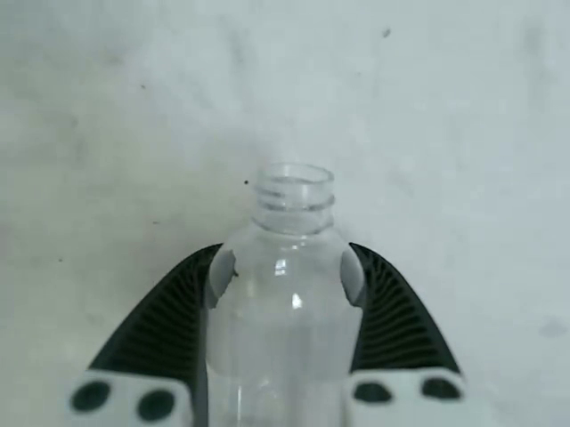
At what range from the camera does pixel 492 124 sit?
13.1 centimetres

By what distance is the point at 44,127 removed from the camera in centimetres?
13.4

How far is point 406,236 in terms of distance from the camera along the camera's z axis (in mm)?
142

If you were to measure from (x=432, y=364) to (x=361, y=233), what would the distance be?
60mm

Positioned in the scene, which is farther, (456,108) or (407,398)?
(456,108)

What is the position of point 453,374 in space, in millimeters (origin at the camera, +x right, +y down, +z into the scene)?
(33, 33, 82)

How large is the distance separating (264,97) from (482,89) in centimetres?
6.9

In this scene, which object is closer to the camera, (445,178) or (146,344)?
(146,344)

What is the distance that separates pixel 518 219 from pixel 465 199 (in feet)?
0.067

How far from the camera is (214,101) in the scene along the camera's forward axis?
0.130m

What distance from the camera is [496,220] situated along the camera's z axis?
14.0 cm

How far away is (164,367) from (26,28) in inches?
4.48

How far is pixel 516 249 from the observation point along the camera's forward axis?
14.3 centimetres

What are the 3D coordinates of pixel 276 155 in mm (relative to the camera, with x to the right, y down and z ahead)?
(-5, -20, 135)

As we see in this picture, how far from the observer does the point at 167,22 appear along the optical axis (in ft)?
0.407

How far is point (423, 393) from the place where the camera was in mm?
78

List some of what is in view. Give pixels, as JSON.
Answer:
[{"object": "clear uncapped bottle", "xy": [289, 294]}]
